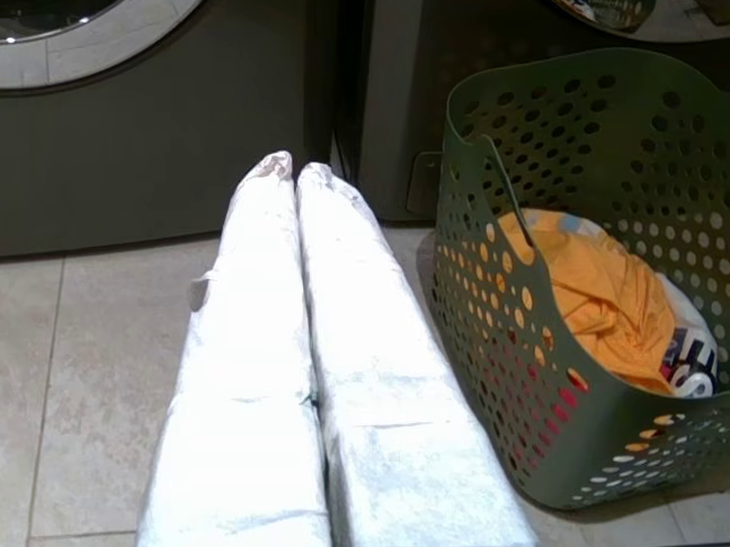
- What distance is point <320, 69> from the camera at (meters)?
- Approximately 0.813 m
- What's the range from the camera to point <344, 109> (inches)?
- Approximately 37.5 in
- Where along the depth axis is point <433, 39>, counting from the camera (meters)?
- Approximately 0.783 m
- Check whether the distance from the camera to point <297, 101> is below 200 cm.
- Yes
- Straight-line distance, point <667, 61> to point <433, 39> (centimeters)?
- Approximately 23.3 cm
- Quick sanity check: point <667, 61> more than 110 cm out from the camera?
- No
